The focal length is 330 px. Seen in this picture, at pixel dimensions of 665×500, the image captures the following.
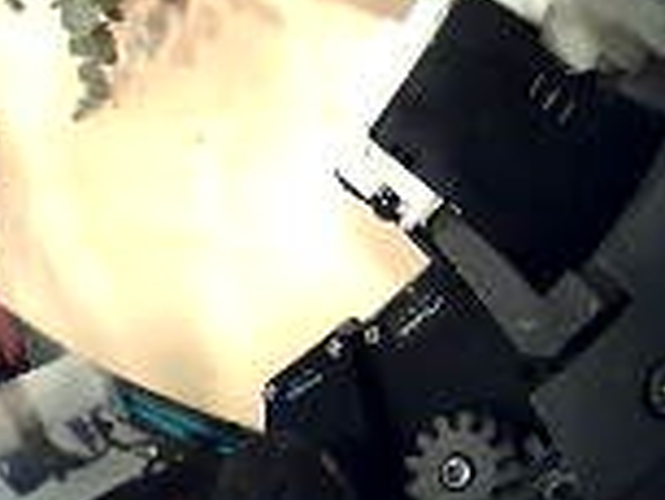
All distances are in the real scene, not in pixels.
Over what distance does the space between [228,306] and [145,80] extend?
0.558 ft

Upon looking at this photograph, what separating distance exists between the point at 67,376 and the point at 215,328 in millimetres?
366

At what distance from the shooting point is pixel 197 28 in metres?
0.156

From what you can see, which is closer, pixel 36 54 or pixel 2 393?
pixel 36 54

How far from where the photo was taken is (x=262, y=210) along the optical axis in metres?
0.185

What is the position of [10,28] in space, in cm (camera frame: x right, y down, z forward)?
(-43.3, -27.2, 22.9)

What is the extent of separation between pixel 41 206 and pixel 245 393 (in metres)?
0.317

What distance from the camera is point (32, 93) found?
9.54 inches

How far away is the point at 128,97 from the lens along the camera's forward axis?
0.630ft

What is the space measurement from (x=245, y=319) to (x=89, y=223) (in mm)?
184

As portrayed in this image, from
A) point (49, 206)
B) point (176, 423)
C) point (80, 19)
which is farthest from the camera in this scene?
point (176, 423)

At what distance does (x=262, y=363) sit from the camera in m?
0.225

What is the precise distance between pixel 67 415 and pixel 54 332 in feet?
0.425

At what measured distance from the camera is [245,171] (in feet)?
0.589

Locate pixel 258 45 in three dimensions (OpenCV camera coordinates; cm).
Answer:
(-3.6, -10.8, 15.0)

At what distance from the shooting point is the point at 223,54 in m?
0.157

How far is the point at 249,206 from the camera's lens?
187mm

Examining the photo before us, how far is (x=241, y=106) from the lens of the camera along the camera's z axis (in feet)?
0.544

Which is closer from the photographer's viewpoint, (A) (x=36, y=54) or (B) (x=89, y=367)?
(A) (x=36, y=54)

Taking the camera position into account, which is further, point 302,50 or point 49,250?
point 49,250

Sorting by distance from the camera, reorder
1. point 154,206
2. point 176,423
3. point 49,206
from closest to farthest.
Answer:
point 154,206 < point 49,206 < point 176,423

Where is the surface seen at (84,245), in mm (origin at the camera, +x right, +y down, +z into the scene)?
(-239, 12, 271)

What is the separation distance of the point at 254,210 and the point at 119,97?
0.480 feet
